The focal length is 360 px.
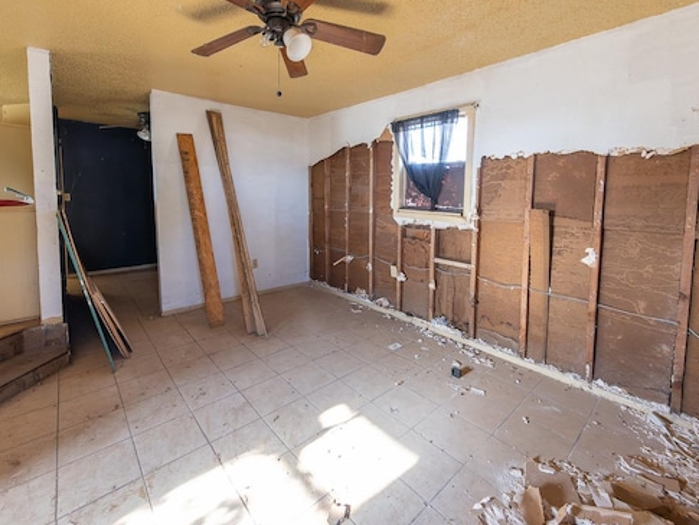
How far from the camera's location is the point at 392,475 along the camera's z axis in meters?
1.93

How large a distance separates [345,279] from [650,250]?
3110 mm

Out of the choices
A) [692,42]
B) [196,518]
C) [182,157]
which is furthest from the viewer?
[182,157]

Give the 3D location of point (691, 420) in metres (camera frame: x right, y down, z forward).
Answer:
(2.08, 0.98, 2.53)

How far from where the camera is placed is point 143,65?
9.58 ft

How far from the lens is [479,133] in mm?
3367

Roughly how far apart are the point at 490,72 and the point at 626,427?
2.79m

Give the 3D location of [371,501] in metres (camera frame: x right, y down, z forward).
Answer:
(0.09, 1.13, 1.76)

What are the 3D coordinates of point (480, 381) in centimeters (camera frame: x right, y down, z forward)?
(97, 91, 294)

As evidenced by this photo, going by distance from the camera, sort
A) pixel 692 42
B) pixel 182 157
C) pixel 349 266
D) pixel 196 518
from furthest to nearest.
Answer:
pixel 349 266 → pixel 182 157 → pixel 692 42 → pixel 196 518

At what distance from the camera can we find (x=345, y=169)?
4710mm

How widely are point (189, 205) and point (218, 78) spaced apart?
4.70 feet

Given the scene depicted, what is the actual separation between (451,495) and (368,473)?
0.41 m

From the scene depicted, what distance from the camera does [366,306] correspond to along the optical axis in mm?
4602

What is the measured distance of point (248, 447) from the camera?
202 centimetres

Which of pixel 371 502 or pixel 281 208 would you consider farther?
pixel 281 208

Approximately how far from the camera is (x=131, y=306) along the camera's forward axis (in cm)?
428

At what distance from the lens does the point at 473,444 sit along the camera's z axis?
7.24 feet

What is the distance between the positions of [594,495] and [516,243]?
1875mm

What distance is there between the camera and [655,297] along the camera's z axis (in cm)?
265

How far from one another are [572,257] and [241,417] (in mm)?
2663

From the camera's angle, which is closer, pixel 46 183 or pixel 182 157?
pixel 46 183
